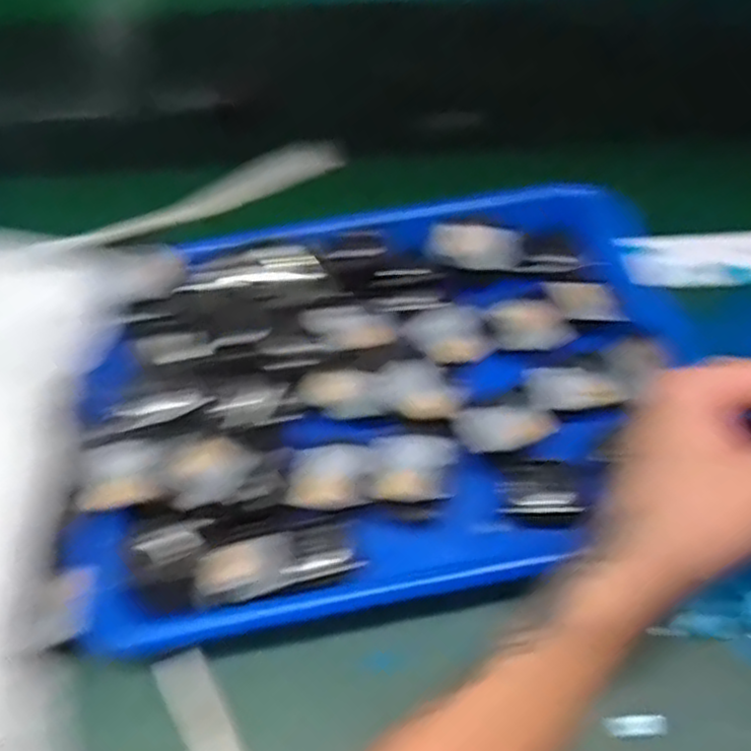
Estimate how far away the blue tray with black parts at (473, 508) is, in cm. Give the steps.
Opposite edges: (83, 415), (665, 293)
True span ≈ 33.5 cm
Apparent span = √((665 - 83)² + (415 - 293)²) = 595 px
Focal length ≈ 790 px
Distance = focal length · true span / apparent span = 790 · 33.5 / 595 = 44.5 cm
